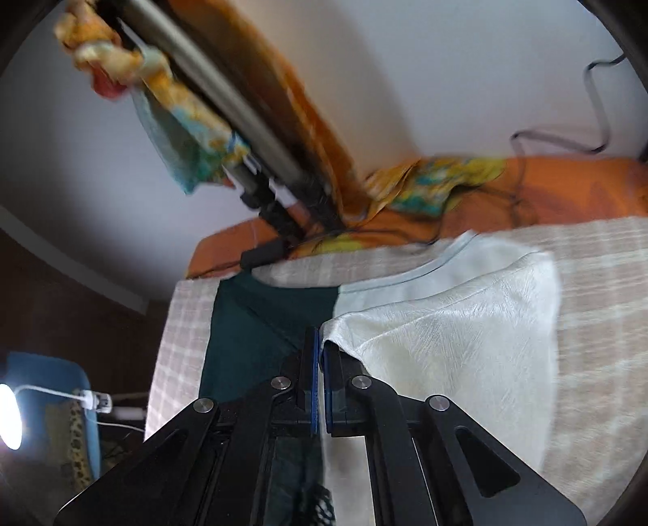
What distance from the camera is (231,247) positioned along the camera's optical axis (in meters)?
0.314

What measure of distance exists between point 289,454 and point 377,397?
0.415 ft

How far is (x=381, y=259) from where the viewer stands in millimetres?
187

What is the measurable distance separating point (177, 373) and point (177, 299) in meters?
0.122

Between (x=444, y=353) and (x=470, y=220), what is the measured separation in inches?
4.11

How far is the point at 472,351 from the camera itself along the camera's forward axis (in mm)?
116

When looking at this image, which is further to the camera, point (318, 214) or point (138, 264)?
point (138, 264)

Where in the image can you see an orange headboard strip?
(546,186)

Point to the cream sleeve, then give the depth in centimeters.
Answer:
[457, 336], 12.4 centimeters

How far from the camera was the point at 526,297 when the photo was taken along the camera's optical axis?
4.26 inches

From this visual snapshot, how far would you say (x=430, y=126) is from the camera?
163mm

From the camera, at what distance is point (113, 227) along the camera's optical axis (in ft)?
1.360

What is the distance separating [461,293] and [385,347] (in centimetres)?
5.6

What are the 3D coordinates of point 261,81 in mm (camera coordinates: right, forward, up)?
(-36, 119, 114)

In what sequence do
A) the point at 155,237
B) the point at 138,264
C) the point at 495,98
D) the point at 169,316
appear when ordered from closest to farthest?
the point at 495,98, the point at 169,316, the point at 155,237, the point at 138,264

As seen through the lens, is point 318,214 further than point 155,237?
No

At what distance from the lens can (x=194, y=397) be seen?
22.2 centimetres

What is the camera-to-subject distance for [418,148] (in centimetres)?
18.6

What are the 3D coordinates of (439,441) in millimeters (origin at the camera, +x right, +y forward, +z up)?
(31, 46, -46)
